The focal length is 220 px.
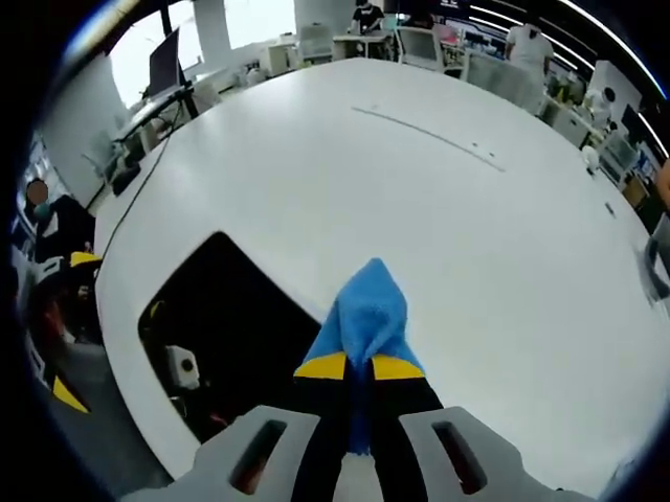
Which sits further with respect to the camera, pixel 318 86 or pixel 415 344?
pixel 318 86

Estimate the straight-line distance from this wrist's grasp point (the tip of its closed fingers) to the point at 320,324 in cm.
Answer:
4.7

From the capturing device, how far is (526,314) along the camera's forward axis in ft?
0.523

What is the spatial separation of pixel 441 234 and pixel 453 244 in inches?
0.63

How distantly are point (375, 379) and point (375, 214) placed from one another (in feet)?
0.549

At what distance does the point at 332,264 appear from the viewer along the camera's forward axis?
0.633 ft

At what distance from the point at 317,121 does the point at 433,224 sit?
27.3 cm

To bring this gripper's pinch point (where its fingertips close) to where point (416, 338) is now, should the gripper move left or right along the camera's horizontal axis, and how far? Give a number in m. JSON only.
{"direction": "right", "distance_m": 0.042}

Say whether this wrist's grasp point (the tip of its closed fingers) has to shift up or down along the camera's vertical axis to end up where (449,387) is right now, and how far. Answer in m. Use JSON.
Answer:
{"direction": "down", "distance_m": 0.048}

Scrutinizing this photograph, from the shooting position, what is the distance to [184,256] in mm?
201

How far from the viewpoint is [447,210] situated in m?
0.223

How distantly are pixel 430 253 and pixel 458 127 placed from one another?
31.1 cm

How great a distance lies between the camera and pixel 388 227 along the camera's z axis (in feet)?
0.694

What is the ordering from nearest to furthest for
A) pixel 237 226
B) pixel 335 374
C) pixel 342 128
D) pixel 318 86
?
pixel 335 374 < pixel 237 226 < pixel 342 128 < pixel 318 86

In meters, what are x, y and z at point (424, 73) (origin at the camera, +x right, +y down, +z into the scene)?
(0.286, -0.676, 0.584)

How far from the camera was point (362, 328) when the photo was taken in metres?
0.111

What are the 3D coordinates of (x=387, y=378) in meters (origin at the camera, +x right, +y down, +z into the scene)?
(0.017, 0.052, 0.081)

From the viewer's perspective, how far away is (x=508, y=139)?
333 mm

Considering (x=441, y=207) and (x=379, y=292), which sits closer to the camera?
(x=379, y=292)

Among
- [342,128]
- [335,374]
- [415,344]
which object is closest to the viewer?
[335,374]

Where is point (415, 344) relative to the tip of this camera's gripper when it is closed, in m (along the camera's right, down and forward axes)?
(0.040, 0.015, 0.028)

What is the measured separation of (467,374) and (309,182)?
0.254m

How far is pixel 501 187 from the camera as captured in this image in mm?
248

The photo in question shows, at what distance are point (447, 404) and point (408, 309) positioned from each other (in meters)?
0.087

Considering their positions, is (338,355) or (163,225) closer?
(338,355)

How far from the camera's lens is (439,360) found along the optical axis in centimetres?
14.8

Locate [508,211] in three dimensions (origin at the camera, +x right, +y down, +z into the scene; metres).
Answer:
(0.204, -0.054, 0.224)
